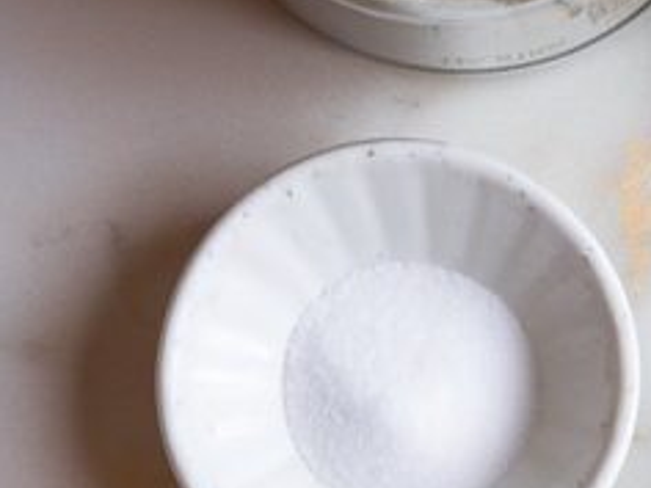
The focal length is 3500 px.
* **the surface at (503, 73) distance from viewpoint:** 70.3 cm.
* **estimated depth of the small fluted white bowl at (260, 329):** 68.3 cm.
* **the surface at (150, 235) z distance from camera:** 71.0 cm.
